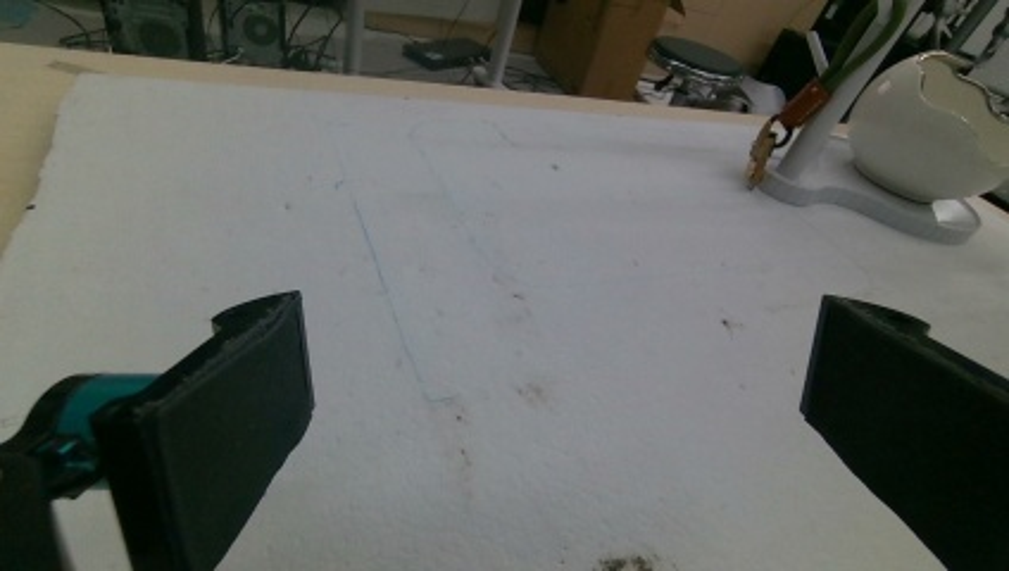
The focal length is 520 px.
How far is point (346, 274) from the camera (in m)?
0.23
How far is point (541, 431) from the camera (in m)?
0.20
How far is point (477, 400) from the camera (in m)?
0.20
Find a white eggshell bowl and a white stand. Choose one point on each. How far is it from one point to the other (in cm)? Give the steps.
White eggshell bowl: pixel (929, 134), depth ≈ 41.5 cm
White stand: pixel (815, 177), depth ≈ 44.0 cm
Offset across the image ≈ 8.3 cm
Depth offset = 44.0 - 41.5 = 2.5 cm
Distance = √(offset across the image² + depth offset²) = √(8.3² + 2.5²) = 8.7 cm
